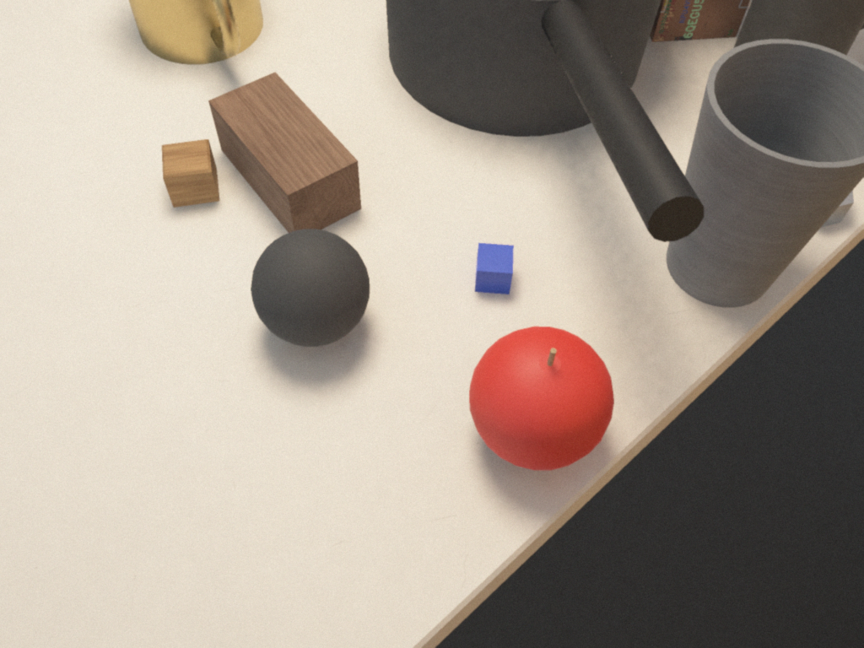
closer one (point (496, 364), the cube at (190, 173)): point (496, 364)
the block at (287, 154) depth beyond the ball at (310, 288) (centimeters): 6.4
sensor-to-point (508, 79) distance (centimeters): 45.9
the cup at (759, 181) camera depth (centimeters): 34.3
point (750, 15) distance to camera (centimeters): 50.2
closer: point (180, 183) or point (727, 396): point (180, 183)
